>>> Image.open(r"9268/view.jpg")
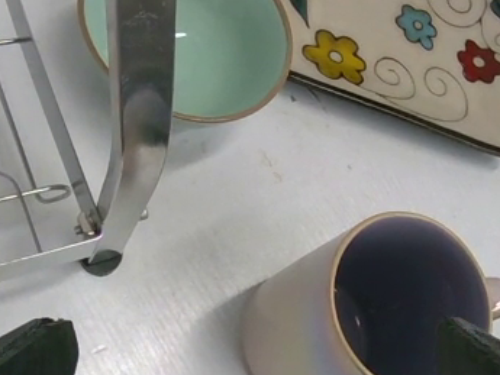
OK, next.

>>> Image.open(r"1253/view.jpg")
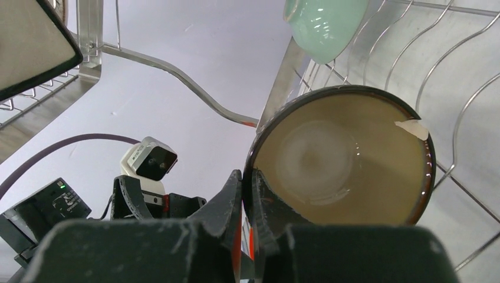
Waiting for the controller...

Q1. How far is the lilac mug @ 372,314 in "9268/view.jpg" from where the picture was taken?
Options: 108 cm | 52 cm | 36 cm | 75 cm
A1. 36 cm

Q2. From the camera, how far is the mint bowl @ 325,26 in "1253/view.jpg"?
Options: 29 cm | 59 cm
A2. 29 cm

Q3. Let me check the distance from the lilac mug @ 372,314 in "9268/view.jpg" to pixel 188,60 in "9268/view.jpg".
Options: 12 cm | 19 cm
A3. 19 cm

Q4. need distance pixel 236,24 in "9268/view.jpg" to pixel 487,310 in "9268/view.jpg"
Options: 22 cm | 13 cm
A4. 22 cm

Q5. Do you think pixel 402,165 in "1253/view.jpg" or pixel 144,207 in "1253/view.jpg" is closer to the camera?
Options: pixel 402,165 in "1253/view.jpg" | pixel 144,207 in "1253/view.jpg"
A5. pixel 402,165 in "1253/view.jpg"

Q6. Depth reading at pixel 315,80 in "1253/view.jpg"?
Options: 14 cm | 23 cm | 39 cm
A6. 39 cm

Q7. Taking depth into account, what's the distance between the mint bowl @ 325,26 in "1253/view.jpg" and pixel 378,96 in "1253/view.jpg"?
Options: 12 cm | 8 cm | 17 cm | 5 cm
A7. 17 cm

